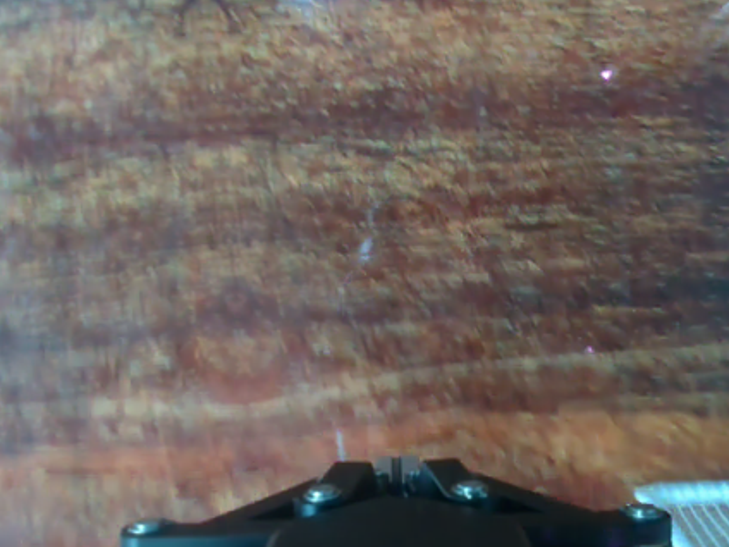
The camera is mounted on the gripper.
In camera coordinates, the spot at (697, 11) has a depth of 269 mm.
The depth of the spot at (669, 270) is 276 mm.
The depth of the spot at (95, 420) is 292 mm.
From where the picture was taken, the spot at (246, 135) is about 281 mm away.
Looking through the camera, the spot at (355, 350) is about 285 mm away.
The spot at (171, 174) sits 283 mm from the camera.
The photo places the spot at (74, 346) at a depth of 290 mm.
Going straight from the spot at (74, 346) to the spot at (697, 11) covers 254 mm.
